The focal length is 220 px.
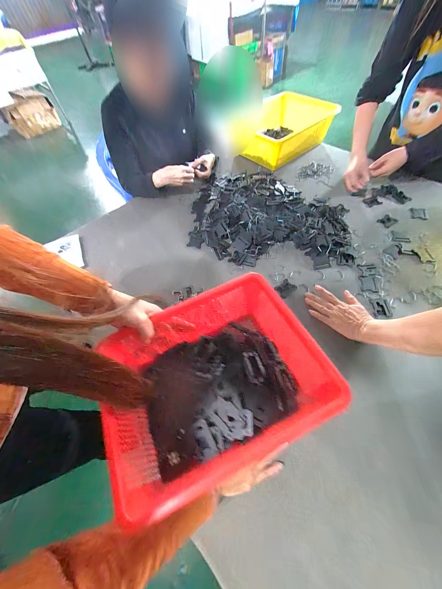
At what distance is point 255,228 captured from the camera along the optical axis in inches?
27.41

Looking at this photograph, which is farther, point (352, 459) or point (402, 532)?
point (352, 459)

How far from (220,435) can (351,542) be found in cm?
26.7

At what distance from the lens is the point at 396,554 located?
1.038 feet

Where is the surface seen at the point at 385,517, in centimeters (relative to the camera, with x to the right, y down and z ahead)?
(26.0, 35.4, 34.6)

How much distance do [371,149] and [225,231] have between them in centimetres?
87.4

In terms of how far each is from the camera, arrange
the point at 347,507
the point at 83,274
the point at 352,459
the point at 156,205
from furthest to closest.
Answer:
the point at 156,205 → the point at 352,459 → the point at 347,507 → the point at 83,274

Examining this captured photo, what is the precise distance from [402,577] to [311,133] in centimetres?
126.7

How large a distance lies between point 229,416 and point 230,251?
0.481m

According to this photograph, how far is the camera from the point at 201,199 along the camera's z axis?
844 mm

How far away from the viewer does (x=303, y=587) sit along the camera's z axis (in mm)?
323

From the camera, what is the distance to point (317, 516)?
1.189ft

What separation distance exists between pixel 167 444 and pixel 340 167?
111.3 centimetres

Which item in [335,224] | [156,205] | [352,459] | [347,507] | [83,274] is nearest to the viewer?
[83,274]

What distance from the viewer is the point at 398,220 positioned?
729 mm

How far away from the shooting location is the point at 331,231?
69.3 centimetres

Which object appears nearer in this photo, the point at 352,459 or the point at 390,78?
the point at 352,459

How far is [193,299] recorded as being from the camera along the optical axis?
0.378m

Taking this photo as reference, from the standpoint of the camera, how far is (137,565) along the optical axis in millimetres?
246

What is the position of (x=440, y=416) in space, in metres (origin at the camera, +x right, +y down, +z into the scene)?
(0.412, 0.229, 0.409)

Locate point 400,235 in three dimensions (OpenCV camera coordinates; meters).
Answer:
(0.569, -0.188, 0.692)

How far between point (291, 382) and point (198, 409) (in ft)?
0.530

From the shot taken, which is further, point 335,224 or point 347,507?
point 335,224
